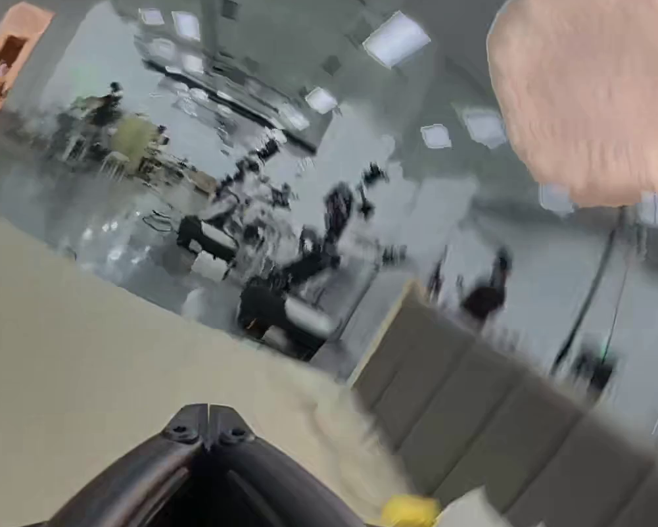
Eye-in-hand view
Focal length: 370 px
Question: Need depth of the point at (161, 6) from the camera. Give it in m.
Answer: ~5.14 m

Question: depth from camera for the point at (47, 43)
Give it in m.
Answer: ~4.42 m

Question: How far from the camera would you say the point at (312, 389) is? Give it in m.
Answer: ~0.93 m

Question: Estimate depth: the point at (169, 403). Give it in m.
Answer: ~0.55 m

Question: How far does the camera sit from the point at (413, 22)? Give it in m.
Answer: ~3.45 m

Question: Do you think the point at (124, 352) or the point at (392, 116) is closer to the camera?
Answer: The point at (124, 352)

